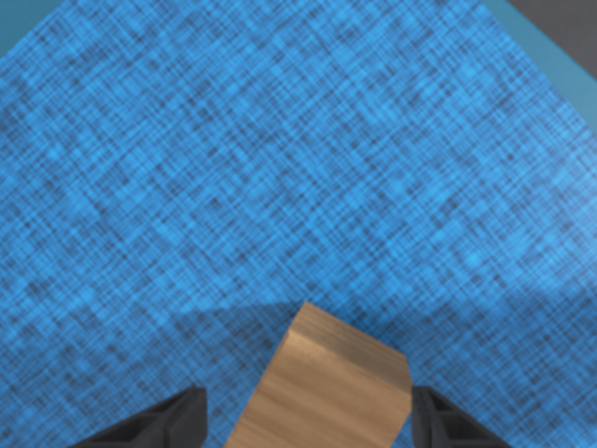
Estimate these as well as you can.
How far forward until the jaws are level with the block? Roughly is fine. 1 inch.
How much do the fingers need to go left or right to get in line with the point at (81, 340)? Roughly is fine. For the point at (81, 340): 5 inches to the left.
How far must you still advance to be level with the point at (24, 242)? Roughly is fine. It's 3 inches.
